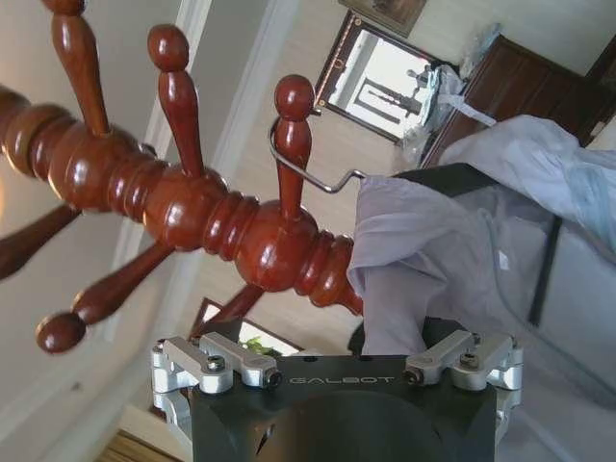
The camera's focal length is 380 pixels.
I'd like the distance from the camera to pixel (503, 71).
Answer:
2.45 meters.
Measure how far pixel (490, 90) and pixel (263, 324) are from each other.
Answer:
3.09 meters.
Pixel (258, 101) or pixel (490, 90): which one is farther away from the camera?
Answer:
Pixel (258, 101).
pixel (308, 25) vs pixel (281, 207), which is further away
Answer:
Pixel (308, 25).
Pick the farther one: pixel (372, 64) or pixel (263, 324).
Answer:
Pixel (263, 324).
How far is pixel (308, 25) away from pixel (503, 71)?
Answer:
1.52 meters.
